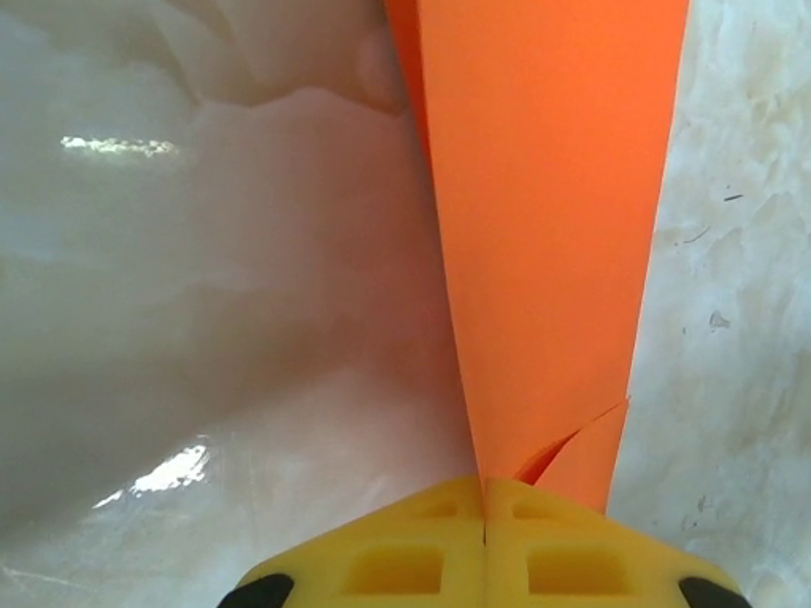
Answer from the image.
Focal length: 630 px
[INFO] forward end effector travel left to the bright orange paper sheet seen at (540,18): 6.9 centimeters
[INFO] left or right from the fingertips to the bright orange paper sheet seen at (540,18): Right
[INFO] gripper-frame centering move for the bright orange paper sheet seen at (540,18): 1.1 centimeters right, then 6.4 centimeters up
